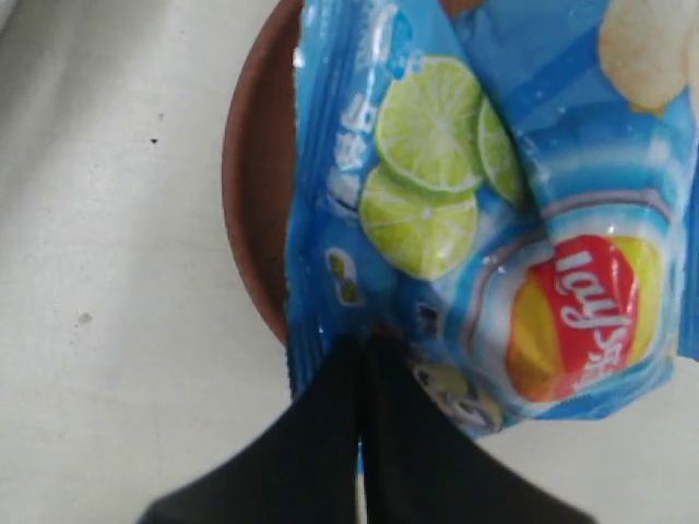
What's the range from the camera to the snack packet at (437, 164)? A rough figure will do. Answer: roughly 4 inches
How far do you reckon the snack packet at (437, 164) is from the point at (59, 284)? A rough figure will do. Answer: roughly 5 inches
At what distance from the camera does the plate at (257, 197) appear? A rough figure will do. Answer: roughly 6 inches
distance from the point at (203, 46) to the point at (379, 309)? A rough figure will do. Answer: roughly 3 inches
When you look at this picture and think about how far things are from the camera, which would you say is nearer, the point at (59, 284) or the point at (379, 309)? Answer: the point at (379, 309)
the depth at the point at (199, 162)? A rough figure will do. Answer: roughly 6 inches
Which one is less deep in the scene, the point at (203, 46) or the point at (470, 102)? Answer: the point at (470, 102)
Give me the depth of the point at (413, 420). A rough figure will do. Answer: roughly 3 inches
